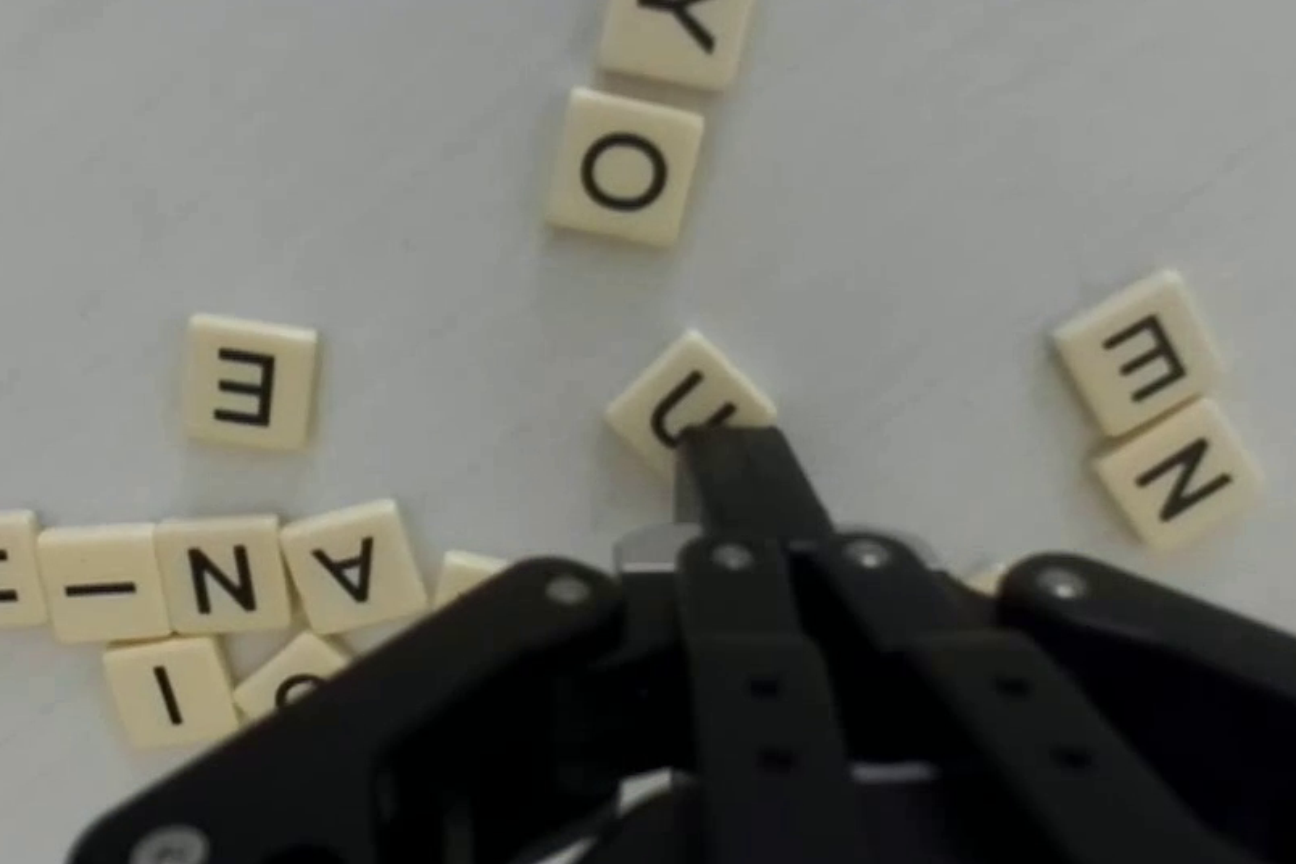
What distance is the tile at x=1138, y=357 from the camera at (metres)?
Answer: About 0.167m.
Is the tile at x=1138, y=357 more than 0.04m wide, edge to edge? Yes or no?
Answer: No.
